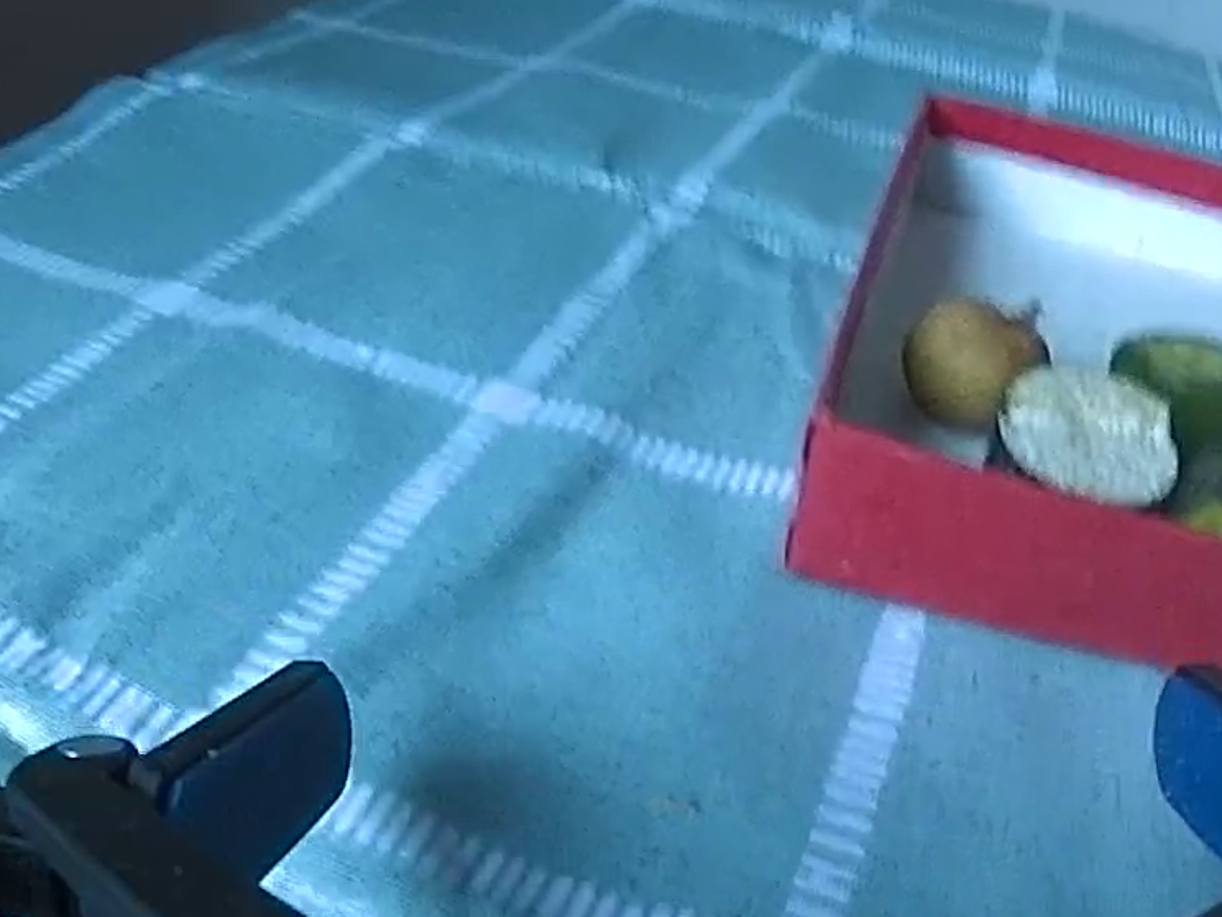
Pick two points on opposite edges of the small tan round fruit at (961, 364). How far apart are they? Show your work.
Physical span ≈ 2.8 cm
Opposite edges: (922, 411), (1007, 311)
Span in pixels = √((1007 - 922)² + (411 - 311)²) = 131 px
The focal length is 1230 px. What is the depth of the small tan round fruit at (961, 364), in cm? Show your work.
Depth = focal length · physical span / span in pixels = 1230 · 2.8 / 131 = 26.3 cm
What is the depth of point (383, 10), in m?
0.47
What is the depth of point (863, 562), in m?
0.21
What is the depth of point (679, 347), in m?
0.28
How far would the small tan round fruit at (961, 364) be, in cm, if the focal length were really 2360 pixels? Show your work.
Depth = focal length · physical span / span in pixels = 2360 · 2.8 / 131 = 50.4 cm
